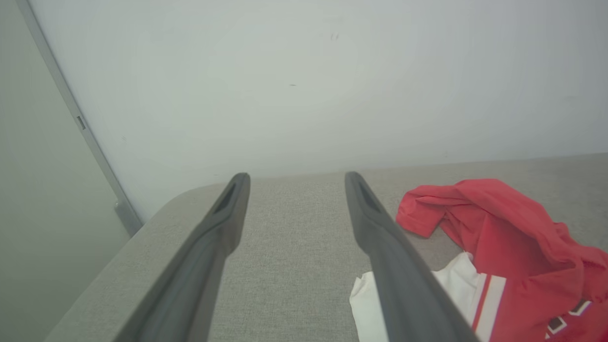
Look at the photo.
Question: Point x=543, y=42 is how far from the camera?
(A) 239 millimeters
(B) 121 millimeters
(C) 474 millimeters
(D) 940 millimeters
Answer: C

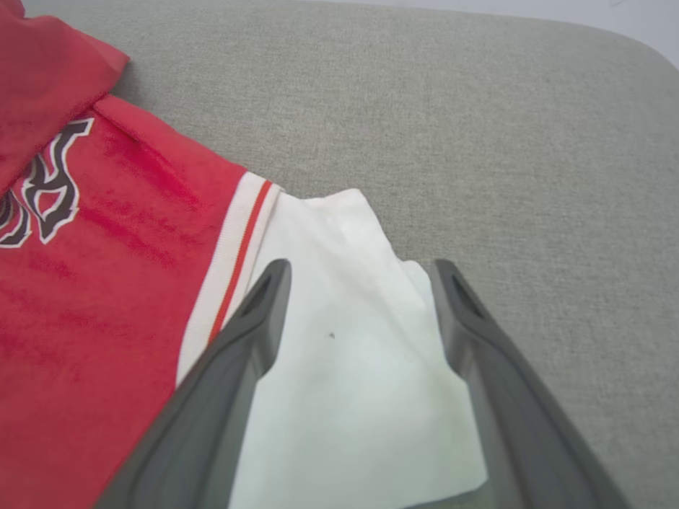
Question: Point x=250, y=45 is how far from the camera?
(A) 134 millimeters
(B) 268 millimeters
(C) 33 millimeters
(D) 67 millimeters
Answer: B

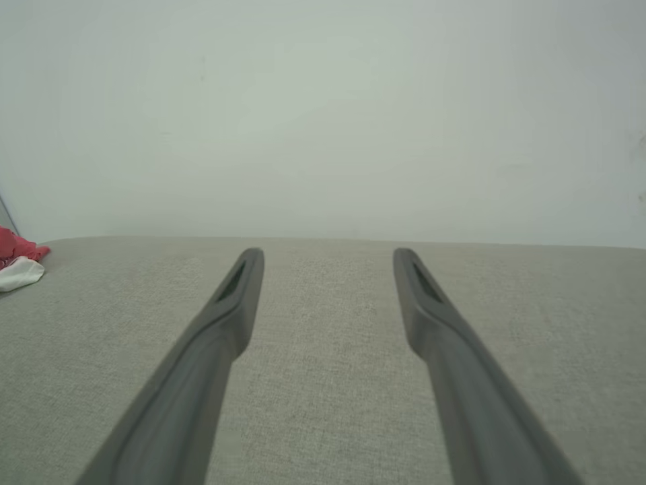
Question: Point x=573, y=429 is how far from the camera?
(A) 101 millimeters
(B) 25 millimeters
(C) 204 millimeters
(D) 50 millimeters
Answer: C

